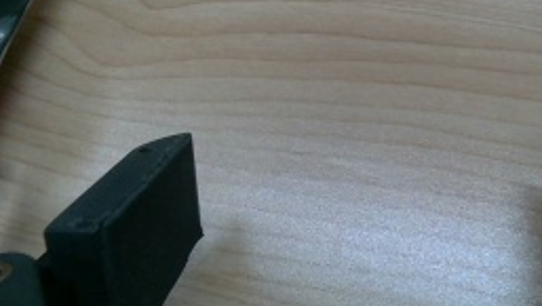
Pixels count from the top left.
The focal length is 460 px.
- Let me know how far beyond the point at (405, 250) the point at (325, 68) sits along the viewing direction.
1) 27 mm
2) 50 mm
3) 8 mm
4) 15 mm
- 1
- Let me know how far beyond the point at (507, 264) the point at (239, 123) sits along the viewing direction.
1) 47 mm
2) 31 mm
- 2
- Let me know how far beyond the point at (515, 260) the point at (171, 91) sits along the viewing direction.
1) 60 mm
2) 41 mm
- 2
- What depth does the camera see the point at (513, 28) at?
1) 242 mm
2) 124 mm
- 2
